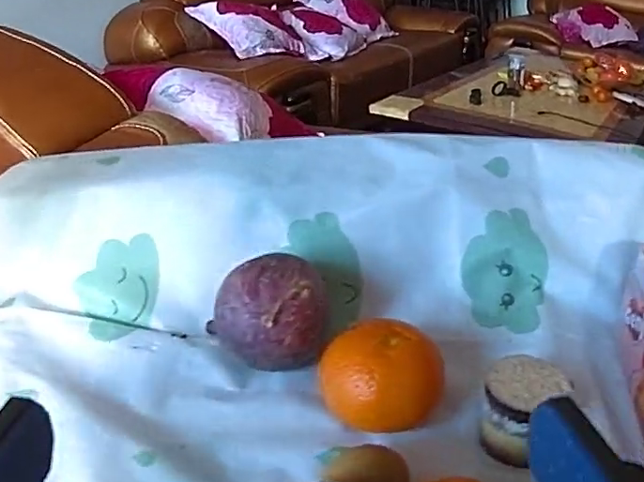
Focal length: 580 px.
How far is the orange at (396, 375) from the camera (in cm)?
21.3
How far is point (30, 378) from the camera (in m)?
0.229
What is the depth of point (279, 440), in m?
0.211
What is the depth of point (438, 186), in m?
0.274
